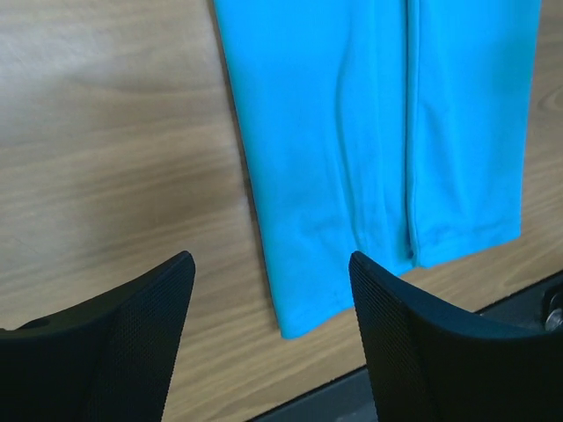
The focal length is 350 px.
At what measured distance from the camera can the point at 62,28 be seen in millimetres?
146

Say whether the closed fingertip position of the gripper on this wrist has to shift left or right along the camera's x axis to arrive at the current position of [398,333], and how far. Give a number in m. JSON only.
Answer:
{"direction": "right", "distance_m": 0.035}

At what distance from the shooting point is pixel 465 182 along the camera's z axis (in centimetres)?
26.7

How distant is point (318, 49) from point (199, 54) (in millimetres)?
66

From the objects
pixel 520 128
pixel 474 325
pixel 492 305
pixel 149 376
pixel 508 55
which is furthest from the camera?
pixel 492 305

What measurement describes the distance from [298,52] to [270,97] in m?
0.03

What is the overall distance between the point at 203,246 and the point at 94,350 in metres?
0.13

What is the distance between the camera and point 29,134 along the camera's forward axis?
0.15 m

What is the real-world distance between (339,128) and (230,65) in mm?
75

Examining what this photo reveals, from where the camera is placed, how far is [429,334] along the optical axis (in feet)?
0.22

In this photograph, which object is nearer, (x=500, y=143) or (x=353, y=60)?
(x=353, y=60)

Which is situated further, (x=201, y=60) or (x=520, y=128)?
(x=520, y=128)

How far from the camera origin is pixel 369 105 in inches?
8.43

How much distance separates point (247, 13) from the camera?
0.17 metres

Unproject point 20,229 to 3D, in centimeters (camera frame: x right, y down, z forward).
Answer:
(-12.5, 0.7, 16.2)

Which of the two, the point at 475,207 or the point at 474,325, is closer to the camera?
the point at 474,325

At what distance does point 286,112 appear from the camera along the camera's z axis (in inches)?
7.62

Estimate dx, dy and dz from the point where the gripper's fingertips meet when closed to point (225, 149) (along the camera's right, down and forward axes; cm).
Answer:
(-2.6, -5.5, 4.0)

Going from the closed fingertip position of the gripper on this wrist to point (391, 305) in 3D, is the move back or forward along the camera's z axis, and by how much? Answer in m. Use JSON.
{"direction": "back", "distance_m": 0.059}

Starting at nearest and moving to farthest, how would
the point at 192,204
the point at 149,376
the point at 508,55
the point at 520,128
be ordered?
the point at 149,376, the point at 192,204, the point at 508,55, the point at 520,128

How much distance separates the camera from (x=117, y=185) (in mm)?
173

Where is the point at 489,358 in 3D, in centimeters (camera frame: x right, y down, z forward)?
(2.9, 2.0, 4.8)

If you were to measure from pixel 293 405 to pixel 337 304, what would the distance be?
99 mm

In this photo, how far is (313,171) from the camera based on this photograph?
21.2 centimetres

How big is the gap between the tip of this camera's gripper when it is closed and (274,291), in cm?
7.8

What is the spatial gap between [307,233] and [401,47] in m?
0.13

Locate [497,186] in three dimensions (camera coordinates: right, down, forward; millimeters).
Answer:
(177, -24, 282)
